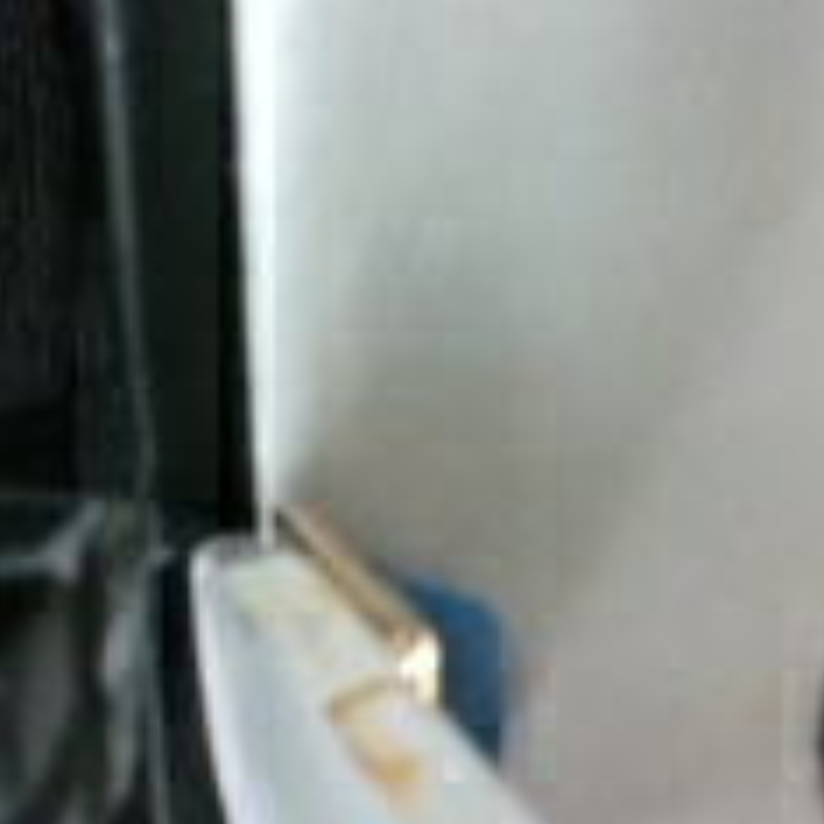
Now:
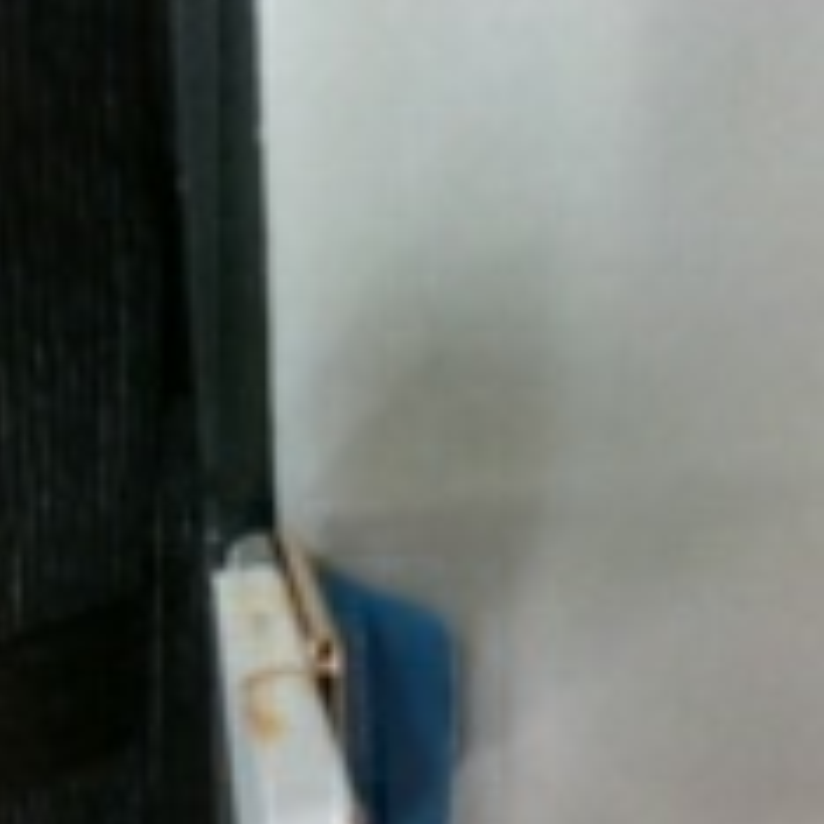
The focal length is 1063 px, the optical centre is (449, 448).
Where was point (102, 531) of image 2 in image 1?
[29, 340]
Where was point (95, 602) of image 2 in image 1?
[27, 405]
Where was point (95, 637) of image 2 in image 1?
[28, 438]
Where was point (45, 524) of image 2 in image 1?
out of view
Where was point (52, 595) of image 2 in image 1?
out of view
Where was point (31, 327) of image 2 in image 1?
out of view
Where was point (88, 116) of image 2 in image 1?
out of view
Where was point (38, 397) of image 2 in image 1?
out of view
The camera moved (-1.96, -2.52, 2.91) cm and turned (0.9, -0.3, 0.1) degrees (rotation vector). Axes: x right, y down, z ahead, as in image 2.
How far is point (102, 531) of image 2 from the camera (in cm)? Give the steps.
Same point in image 1: (29, 340)
Lens distortion: small
Without the rotation = (29, 340) rotated by (-0.9, 0.3, -0.1) degrees = (36, 358)
Shift in y = 358 − 531 = -173 px
Pixels from centre = 358 − 448 = -90 px
Depth = (focal length × move down − pixels from centre × move ahead) ÷ shift = (1063 × (-2.52) − (-90) × 2.91) ÷ (-173) = (-2678.76 − (-261.9)) ÷ (-173) = -2416.86 ÷ (-173) = 14.0 cm
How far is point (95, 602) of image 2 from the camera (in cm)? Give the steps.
Same point in image 1: (27, 405)
Lens distortion: small
Without the rotation = (27, 405) rotated by (-0.9, 0.3, -0.1) degrees = (34, 423)
Shift in y = 423 − 602 = -179 px
Pixels from centre = 423 − 448 = -25 px
Depth = (focal length × move down − pixels from centre × move ahead) ÷ shift = (1063 × (-2.52) − (-25) × 2.91) ÷ (-179) = (-2678.76 − (-72.75)) ÷ (-179) = -2606.01 ÷ (-179) = 14.6 cm
